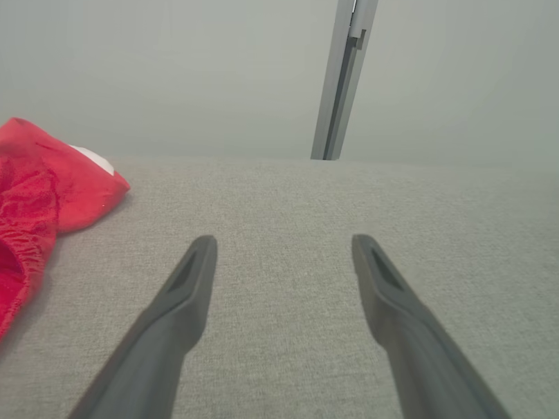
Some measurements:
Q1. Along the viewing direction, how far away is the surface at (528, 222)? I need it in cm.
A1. 33.0 cm

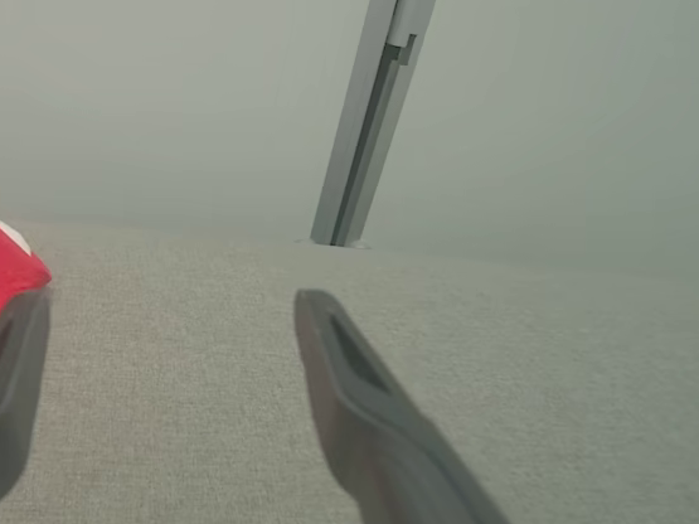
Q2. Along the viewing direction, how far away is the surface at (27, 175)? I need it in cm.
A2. 67.1 cm

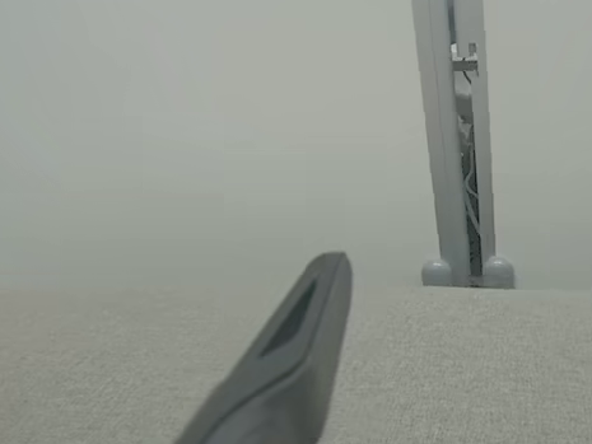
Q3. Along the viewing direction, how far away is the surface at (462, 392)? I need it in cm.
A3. 34.8 cm

